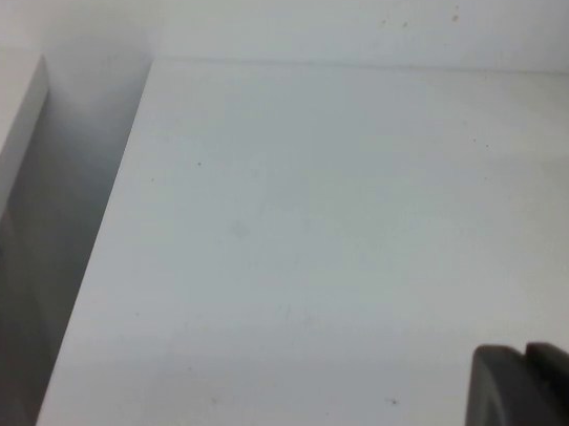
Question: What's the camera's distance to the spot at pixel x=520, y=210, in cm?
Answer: about 43.4cm

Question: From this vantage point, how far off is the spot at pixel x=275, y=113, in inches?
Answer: about 20.5in

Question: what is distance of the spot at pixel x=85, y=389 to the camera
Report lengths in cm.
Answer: about 29.8cm

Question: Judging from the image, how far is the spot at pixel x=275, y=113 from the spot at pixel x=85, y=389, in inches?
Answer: about 11.4in

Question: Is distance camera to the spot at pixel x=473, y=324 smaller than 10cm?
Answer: no

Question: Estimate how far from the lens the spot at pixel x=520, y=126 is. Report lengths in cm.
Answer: about 52.3cm

